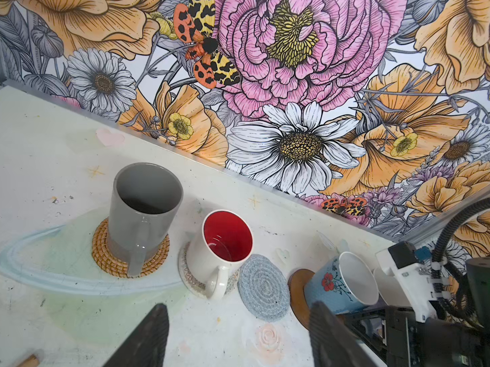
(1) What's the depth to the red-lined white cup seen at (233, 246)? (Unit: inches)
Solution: 15in.
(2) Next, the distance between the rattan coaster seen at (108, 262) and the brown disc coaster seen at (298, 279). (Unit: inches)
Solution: 13in.
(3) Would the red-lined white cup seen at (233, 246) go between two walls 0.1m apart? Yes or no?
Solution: Yes.
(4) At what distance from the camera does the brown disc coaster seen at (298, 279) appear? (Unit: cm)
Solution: 44cm.
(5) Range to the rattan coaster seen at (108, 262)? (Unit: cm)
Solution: 31cm.
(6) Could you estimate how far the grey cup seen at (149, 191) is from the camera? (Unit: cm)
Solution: 32cm.
